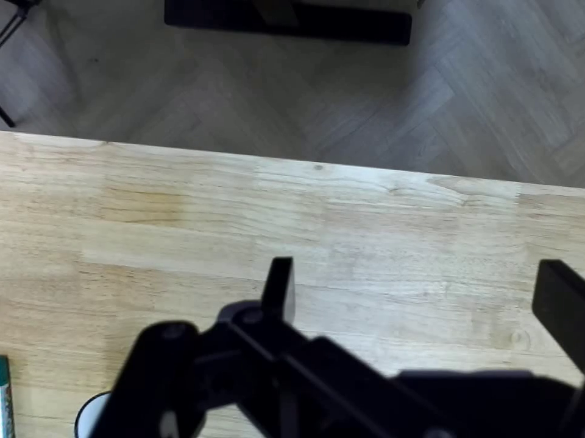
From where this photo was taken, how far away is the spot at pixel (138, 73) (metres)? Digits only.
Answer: 1.35
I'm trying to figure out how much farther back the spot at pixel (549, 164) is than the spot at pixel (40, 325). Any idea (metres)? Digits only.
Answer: 0.68
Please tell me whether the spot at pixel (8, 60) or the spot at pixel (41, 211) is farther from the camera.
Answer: spot at pixel (8, 60)
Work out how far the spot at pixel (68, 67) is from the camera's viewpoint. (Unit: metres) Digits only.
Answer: 1.37
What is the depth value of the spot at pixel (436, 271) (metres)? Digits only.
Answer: 0.49
